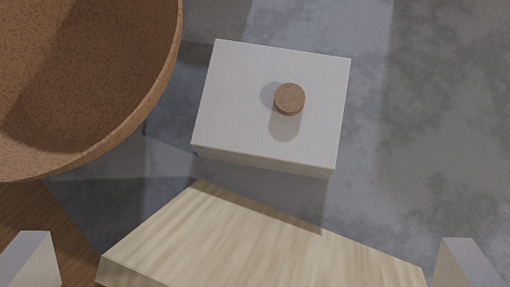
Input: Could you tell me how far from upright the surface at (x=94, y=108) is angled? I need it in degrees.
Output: 90°
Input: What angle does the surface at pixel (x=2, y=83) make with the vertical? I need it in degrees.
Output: 38°
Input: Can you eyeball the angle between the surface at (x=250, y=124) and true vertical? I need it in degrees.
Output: 90°
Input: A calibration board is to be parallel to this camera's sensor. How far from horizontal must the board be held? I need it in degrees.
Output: 15°
